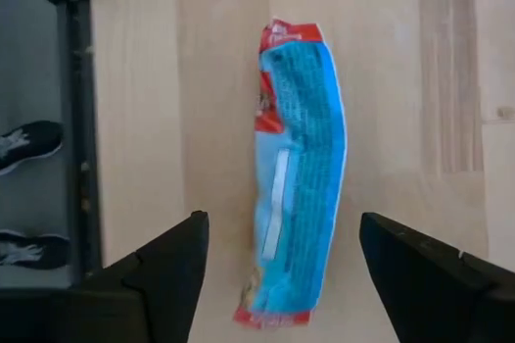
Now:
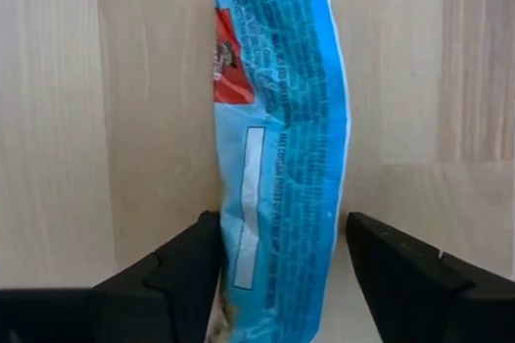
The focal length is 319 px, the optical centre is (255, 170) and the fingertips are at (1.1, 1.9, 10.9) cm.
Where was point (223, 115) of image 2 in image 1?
[261, 140]
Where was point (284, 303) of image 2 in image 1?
[296, 270]
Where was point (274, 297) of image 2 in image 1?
[290, 266]
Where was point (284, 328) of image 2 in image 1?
[295, 289]
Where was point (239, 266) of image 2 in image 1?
[266, 244]
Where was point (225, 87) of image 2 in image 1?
[264, 121]
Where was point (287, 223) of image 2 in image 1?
[301, 216]
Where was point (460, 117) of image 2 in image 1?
[439, 138]
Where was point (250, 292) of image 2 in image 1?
[273, 262]
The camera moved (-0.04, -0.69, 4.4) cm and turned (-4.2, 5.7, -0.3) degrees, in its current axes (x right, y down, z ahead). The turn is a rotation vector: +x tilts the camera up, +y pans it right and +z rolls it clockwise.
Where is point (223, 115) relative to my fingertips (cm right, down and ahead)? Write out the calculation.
Match in image 1: (261, 140)
Lens distortion: small
Corrected for the turn = (261, 140) rotated by (4.2, -5.7, 0.3) degrees = (229, 116)
Disparity in x = 229 - 223 = 6 px, too small to triangulate
Estimated depth ~ 9.0 cm
Right of the camera = (x - centre x) * depth / focal length = (223 - 255) * 9.0 / 319 = -0.9 cm
Down from the camera = (y - centre y) * depth / focal length = (115 - 170) * 9.0 / 319 = -1.6 cm
Offset = (right, down, depth) - fingertips = (-0.9, -1.6, 9.0) - (1.1, 1.9, 10.9) = (-2.0, -3.5, -1.9) cm
Between the fingers? no
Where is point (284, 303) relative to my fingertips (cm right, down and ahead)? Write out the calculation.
Match in image 1: (296, 270)
Lens distortion: small
Corrected for the turn = (296, 270) rotated by (4.2, -5.7, 0.3) degrees = (263, 244)
Disparity in y = 244 - 303 = -59 px
Pixels from centre = 244 - 170 = 74 px
Depth = (focal length * move down - pixels from centre * move ahead) / disparity = (319 * (-0.69) - 74 * 4.4) / (-59) = (-220.11 - 325.6) / (-59) = -545.71 / (-59) = 9.2 cm
Right of the camera = (x - centre x) * depth / focal length = (284 - 255) * 9.2 / 319 = 0.8 cm
Down from the camera = (y - centre y) * depth / focal length = (303 - 170) * 9.2 / 319 = 3.8 cm
Offset = (right, down, depth) - fingertips = (0.8, 3.8, 9.2) - (1.1, 1.9, 10.9) = (-0.3, 1.9, -1.7) cm
Between the fingers? maybe
